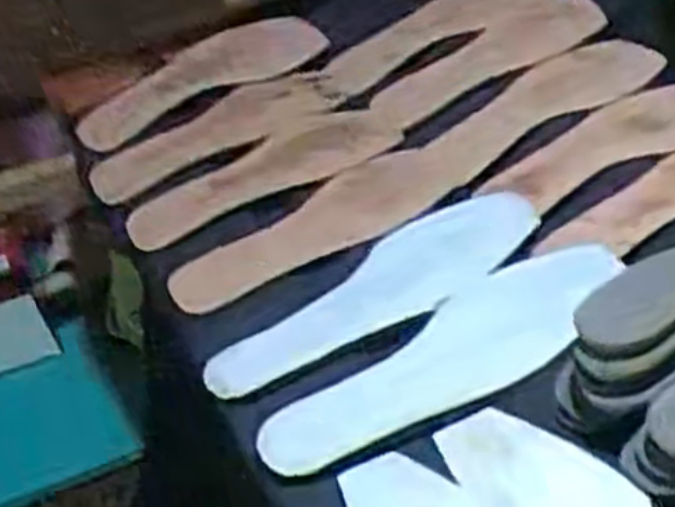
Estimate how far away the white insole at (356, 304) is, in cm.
73.4
